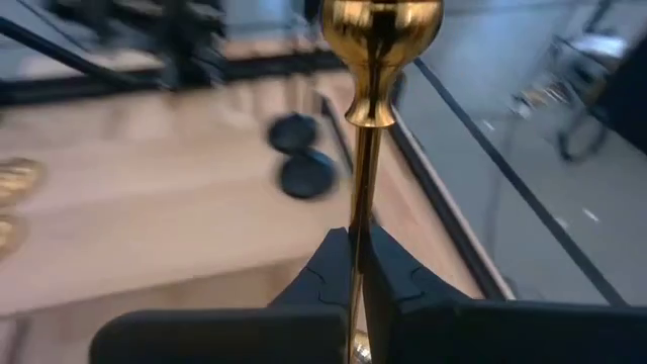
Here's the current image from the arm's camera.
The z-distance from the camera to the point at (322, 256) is 3.2 in.
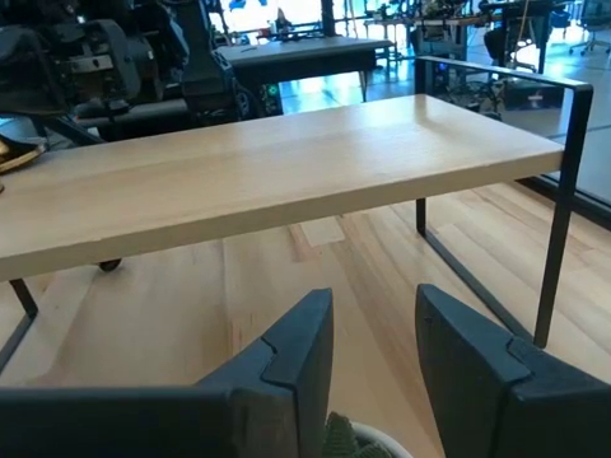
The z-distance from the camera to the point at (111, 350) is 13.8 in.
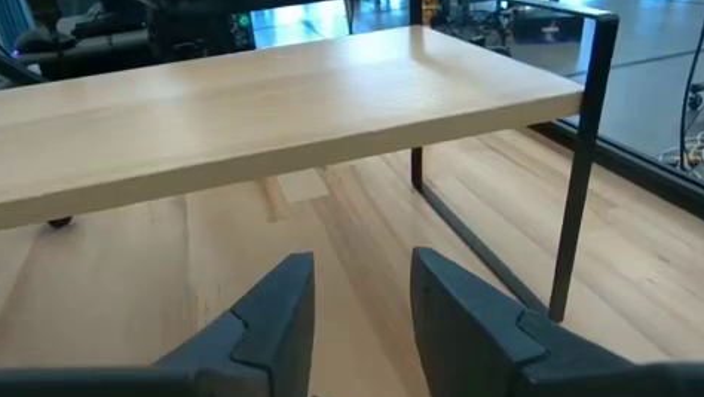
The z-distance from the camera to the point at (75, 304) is 13.6 in.
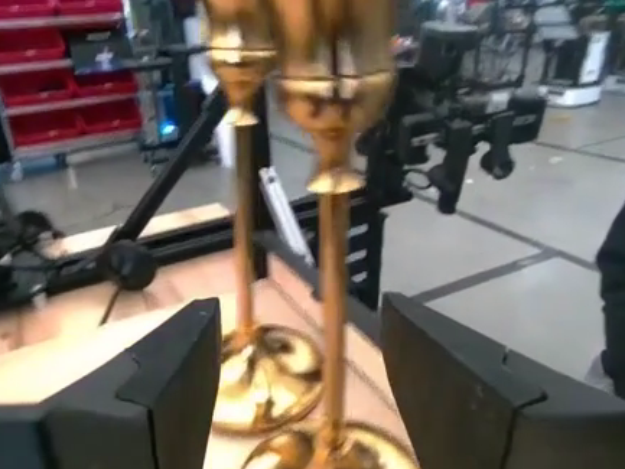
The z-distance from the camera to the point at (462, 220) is 109.4 in.
